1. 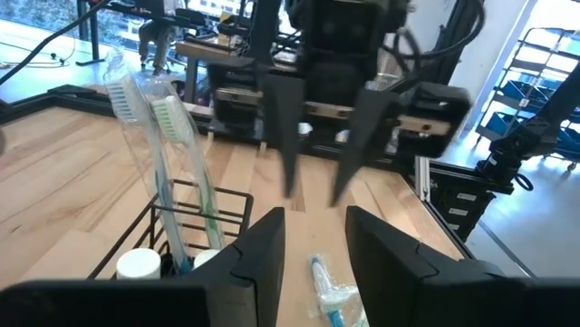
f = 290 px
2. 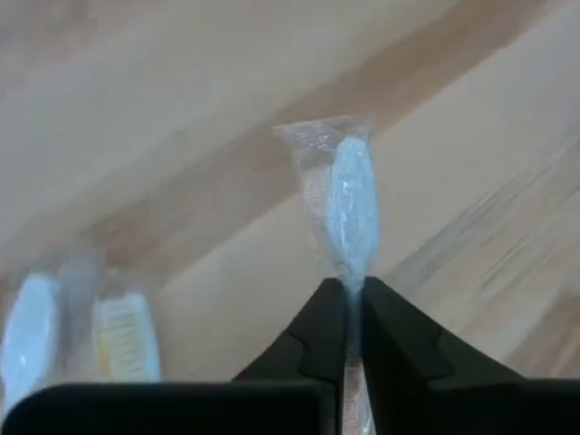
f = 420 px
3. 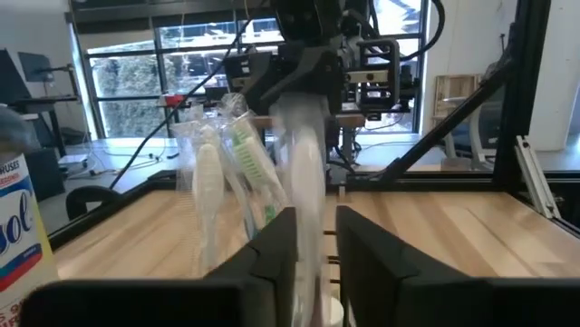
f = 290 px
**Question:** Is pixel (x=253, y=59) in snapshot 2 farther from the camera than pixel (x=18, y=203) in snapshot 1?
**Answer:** no

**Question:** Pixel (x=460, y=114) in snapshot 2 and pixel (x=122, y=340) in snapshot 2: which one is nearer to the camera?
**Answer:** pixel (x=122, y=340) in snapshot 2

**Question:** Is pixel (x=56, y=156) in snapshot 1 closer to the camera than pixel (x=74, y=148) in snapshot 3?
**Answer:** yes

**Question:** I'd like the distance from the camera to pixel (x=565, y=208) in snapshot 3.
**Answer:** 0.533 m

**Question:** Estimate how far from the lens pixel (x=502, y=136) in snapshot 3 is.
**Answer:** 0.534 m

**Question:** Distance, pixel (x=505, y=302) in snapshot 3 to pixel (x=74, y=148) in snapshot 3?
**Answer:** 5.280 m

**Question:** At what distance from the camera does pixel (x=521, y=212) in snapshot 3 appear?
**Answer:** 0.471 m

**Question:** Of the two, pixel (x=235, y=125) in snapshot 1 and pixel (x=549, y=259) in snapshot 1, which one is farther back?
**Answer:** pixel (x=549, y=259) in snapshot 1

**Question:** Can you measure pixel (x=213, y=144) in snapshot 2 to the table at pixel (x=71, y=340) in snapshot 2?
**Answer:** 0.078 m

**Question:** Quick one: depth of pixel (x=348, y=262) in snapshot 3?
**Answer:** 0.088 m

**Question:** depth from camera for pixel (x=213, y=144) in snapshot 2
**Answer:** 0.149 m

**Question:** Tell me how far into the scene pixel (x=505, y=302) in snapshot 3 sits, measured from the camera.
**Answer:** 0.035 m

